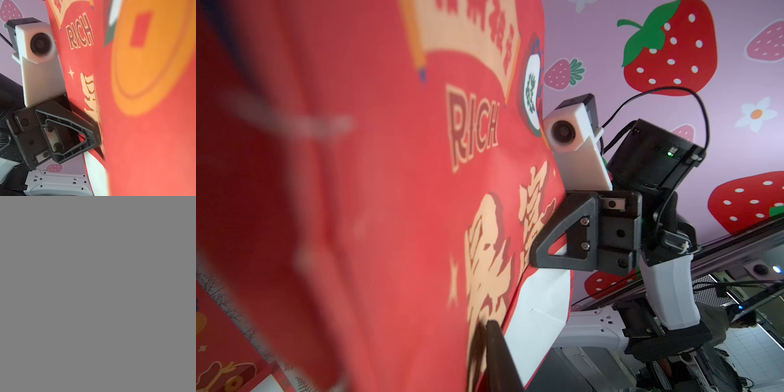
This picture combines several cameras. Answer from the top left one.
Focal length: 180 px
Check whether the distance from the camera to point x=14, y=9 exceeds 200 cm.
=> No
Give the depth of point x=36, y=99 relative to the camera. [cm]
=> 20.5
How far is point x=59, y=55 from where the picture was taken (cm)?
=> 19.1
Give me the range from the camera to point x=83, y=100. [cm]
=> 17.3
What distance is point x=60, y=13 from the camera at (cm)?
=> 15.7
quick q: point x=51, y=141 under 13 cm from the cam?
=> No
